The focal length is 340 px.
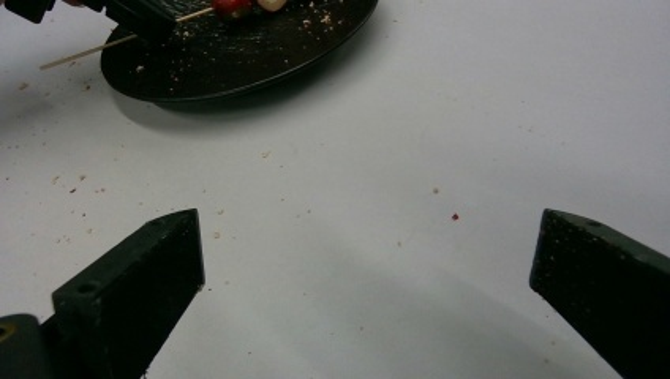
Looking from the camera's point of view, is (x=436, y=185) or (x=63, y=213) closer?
(x=436, y=185)

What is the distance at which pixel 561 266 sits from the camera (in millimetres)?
80

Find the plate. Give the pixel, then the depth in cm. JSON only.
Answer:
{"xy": [237, 67], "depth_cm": 22.6}

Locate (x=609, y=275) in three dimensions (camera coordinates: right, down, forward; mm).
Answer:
(55, 17, 69)

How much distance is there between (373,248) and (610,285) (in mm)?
83

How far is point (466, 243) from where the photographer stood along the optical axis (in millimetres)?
135

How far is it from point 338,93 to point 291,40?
63mm

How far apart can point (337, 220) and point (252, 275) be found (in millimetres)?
43

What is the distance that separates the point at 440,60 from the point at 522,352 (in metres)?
0.165

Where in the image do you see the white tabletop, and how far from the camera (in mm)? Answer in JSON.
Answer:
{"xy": [395, 158], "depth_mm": 168}

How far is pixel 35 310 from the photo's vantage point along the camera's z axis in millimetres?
149

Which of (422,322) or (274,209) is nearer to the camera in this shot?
(422,322)

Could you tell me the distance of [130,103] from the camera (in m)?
0.243

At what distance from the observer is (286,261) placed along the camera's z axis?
0.475 feet

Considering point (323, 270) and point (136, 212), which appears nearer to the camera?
point (323, 270)

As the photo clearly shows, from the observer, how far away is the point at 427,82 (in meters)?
0.199

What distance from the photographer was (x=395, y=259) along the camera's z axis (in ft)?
0.448

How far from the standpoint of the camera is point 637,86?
169 mm

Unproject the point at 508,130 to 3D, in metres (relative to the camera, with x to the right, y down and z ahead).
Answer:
(0.085, -0.029, 0.167)
